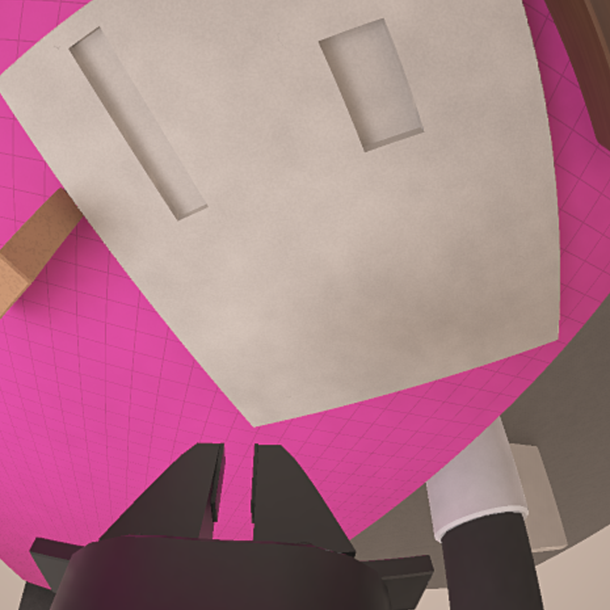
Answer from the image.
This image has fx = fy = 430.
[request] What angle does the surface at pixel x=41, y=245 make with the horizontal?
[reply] 90 degrees
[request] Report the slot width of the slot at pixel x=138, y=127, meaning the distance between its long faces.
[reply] 0.013 m
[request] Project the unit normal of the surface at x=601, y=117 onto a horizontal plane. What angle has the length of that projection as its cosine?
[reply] 0 degrees
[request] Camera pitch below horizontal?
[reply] 50 degrees
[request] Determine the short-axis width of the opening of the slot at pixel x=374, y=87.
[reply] 0.020 m
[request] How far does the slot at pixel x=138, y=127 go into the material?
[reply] 0.004 m
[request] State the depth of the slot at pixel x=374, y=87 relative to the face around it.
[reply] 0.005 m
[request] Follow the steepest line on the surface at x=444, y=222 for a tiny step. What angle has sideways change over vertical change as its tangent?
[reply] 90 degrees
